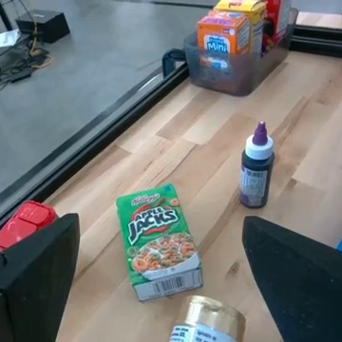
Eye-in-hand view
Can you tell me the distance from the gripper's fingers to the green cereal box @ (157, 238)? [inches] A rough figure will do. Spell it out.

nine inches

